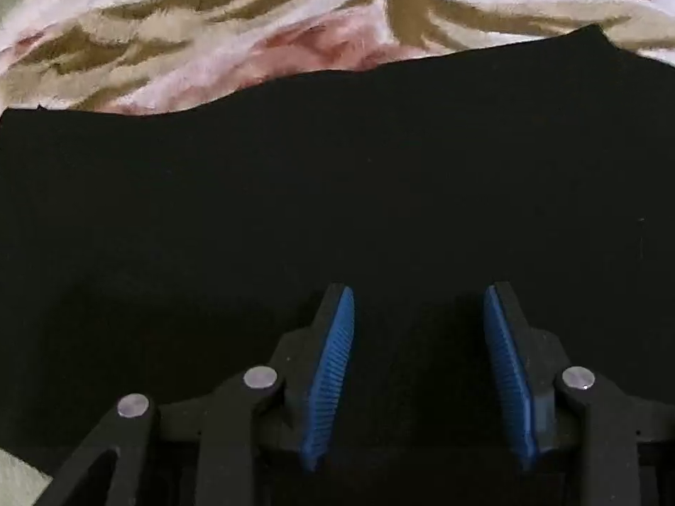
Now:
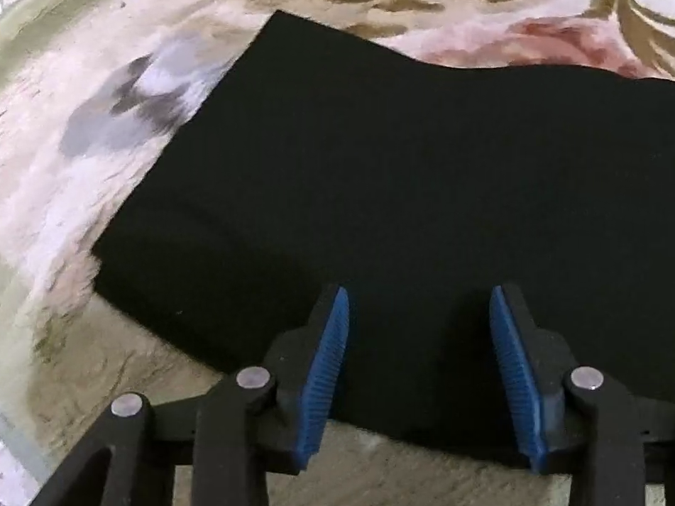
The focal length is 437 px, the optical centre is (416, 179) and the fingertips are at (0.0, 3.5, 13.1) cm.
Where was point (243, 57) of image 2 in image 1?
out of view
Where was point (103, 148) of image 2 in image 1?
out of view
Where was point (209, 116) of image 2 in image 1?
out of view
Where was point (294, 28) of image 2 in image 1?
[29, 119]
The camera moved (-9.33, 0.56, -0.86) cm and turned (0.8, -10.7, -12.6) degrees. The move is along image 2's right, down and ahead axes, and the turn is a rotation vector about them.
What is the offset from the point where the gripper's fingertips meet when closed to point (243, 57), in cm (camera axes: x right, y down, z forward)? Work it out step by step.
Match in image 1: out of view, so can't triangulate
Depth ≈ 17.1 cm
Right of the camera ≈ -7.4 cm
Down from the camera ≈ -5.2 cm
From the fingertips = (right, down, depth) − fingertips = (-7.4, -5.2, 17.1) − (0.0, 3.5, 13.1) = (-7.4, -8.7, 4.0) cm
Would the fingertips close on that exact spot? no
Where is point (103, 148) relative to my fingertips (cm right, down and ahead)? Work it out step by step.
Match in image 1: out of view, so can't triangulate
Depth ≈ 14.3 cm
Right of the camera ≈ -12.6 cm
Down from the camera ≈ -1.2 cm
From the fingertips = (right, down, depth) − fingertips = (-12.6, -1.2, 14.3) − (0.0, 3.5, 13.1) = (-12.6, -4.7, 1.2) cm
Would the fingertips close on that exact spot? no
